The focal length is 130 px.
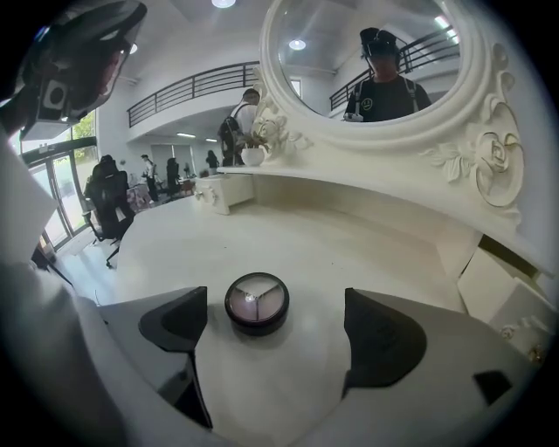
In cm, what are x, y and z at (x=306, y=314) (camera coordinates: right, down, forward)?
(2.2, 7.5, 9.3)

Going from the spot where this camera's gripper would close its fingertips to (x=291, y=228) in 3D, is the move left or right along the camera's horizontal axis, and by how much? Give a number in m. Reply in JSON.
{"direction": "right", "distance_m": 0.028}

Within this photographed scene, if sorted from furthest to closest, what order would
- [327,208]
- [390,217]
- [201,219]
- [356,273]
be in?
1. [327,208]
2. [201,219]
3. [390,217]
4. [356,273]

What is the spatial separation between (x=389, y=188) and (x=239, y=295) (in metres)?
0.19

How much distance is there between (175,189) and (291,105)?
391.2cm

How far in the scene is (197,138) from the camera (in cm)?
376.0

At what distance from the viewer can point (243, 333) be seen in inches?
3.10

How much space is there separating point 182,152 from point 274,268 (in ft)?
18.44

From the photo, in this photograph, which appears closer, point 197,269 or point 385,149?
point 197,269

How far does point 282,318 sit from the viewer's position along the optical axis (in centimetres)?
8.3

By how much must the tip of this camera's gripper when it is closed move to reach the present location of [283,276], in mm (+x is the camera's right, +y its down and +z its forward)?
(12, 2, 24)

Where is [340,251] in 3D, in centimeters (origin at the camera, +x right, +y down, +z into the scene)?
(8.0, 3.8, 16.2)

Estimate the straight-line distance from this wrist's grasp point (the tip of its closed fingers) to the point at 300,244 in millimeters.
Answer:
85

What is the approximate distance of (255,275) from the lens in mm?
114

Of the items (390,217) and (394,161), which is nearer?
(394,161)

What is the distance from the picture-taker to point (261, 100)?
310 millimetres

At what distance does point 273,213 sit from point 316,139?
0.20m

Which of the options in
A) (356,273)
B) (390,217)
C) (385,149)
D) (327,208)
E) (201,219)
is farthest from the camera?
(327,208)

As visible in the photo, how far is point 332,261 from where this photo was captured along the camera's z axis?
14.7 cm

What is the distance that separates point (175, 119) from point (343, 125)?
14.309ft

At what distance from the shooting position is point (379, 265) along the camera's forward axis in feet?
0.44

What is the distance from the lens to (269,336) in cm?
7.8

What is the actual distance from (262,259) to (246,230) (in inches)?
3.06

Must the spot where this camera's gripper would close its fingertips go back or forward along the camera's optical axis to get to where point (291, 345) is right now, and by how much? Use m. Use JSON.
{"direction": "back", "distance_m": 0.034}

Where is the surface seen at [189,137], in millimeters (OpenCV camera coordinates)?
(-3151, -3024, 3662)

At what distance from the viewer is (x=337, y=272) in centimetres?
13.1

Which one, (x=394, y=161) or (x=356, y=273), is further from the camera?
(x=394, y=161)
